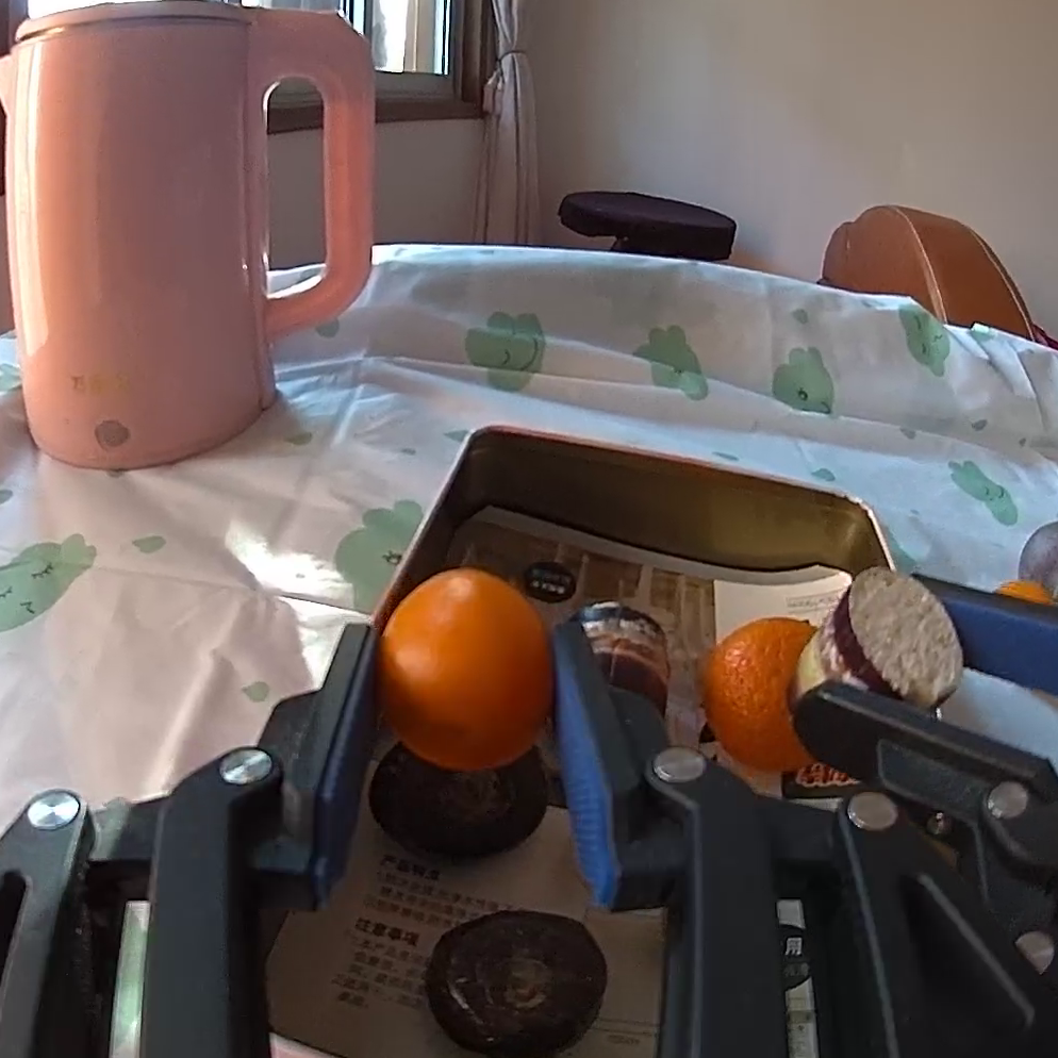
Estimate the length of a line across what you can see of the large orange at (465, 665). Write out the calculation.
Actual size ≈ 3.7 cm
Endpoints: (465, 568), (465, 770)
Apparent size = 770 - 568 = 202 px
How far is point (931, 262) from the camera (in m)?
1.081
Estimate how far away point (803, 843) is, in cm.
6.4
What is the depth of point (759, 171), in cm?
204.7
